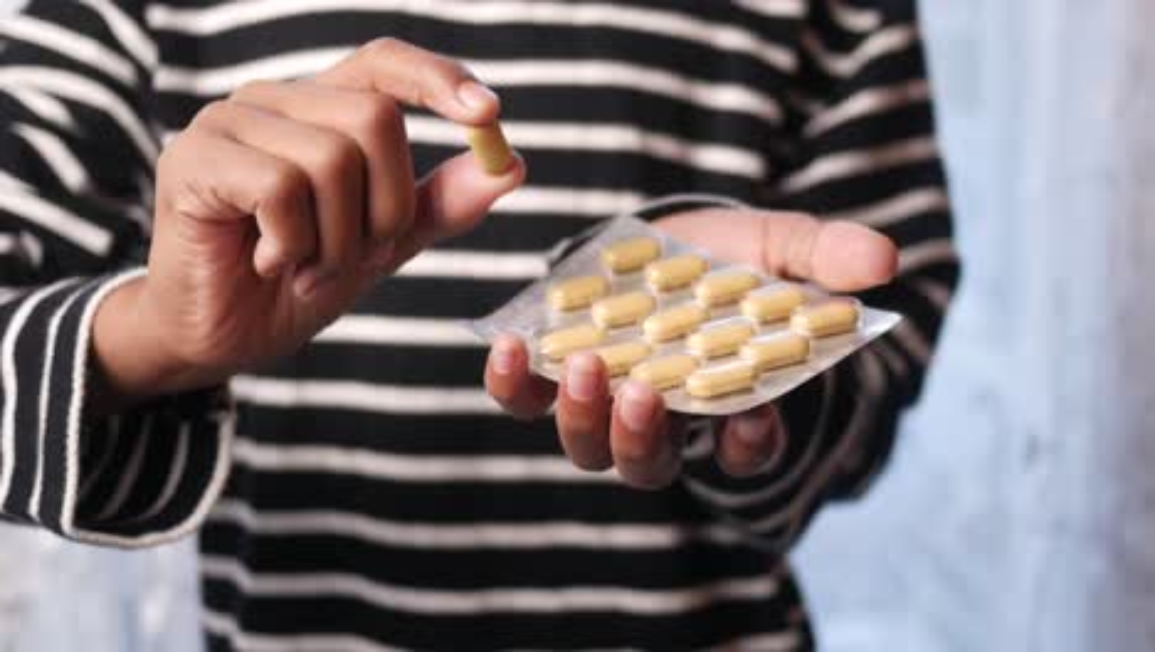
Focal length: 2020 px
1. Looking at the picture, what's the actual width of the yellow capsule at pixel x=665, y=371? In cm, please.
0.9 centimetres
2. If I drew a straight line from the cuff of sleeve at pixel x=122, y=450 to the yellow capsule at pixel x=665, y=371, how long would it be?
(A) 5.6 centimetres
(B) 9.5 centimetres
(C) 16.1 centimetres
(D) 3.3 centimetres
C
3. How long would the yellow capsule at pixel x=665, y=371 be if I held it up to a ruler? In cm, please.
1.8 centimetres
